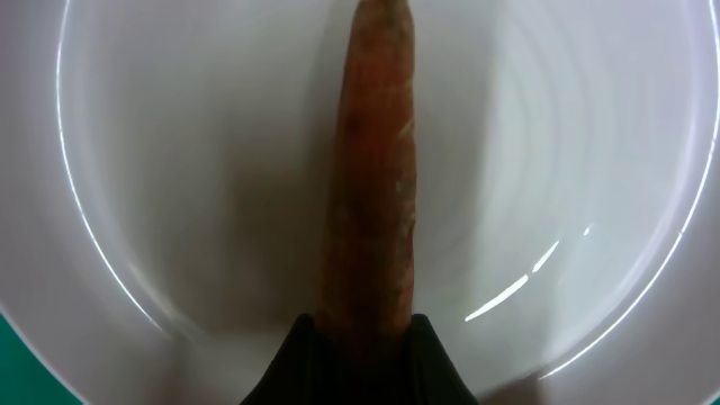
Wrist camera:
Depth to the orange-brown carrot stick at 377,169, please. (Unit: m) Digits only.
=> 0.072
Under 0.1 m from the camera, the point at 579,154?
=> Yes.
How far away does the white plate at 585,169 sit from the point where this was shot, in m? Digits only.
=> 0.085
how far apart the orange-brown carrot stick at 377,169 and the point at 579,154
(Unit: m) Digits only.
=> 0.049
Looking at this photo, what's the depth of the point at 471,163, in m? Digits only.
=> 0.086
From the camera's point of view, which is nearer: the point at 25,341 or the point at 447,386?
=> point at 447,386
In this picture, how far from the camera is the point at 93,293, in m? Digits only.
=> 0.091
